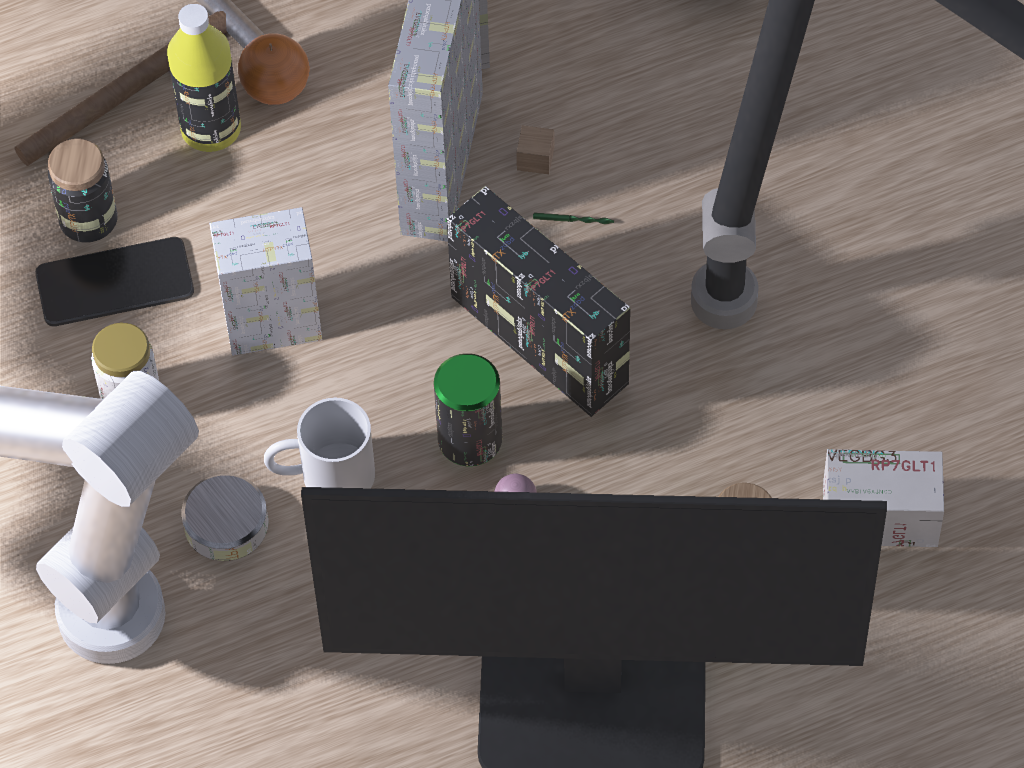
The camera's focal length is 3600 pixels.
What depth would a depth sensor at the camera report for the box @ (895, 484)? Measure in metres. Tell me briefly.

Depth: 3.55 m.

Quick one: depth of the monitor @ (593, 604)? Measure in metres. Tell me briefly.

3.33 m.

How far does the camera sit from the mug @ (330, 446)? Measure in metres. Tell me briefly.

Maybe 3.66 m.

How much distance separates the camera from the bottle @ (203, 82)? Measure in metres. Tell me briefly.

I'd say 3.74 m.

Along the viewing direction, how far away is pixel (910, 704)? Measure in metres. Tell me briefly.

Roughly 3.51 m from the viewpoint.

